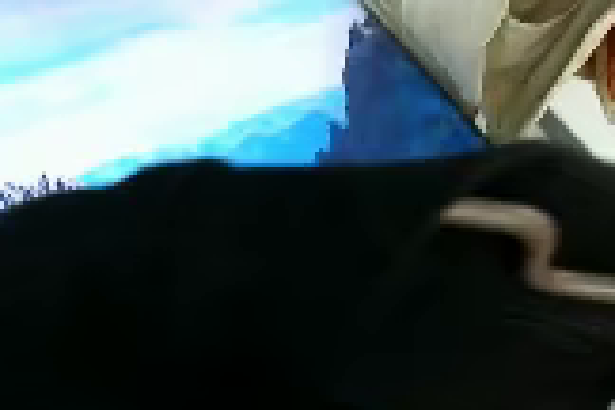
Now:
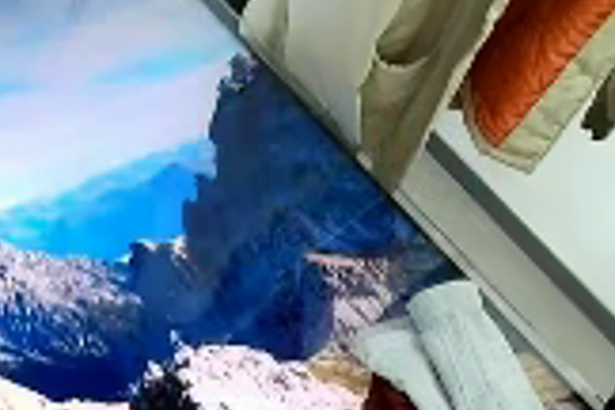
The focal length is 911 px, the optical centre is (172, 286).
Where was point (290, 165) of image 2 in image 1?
[411, 123]
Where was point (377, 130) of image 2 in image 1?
[499, 90]
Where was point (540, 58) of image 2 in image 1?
out of view
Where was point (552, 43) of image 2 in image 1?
out of view
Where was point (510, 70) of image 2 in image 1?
out of view
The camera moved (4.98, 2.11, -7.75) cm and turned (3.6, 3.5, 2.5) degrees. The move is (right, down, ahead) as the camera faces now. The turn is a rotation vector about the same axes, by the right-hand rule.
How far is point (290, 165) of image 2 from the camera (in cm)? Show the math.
In image 1: (411, 123)
Lens distortion: small
With the camera's turn undone = (411, 123) rotated by (-3.6, -3.5, -2.5) degrees = (345, 175)
Parallax in x = 345 - 290 = 55 px
Pixels from centre = 345 - 172 = 173 px
Depth = (focal length * move right - pixels from centre * move ahead) / parallax = (911 * 4.98 - 173 * (-7.75)) / 55 = (4536.78 - (-1340.75)) / 55 = 5877.53 / 55 = 106.9 cm
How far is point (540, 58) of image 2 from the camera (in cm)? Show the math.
In image 1: out of view, so can't triangulate
Depth: about 106.5 cm
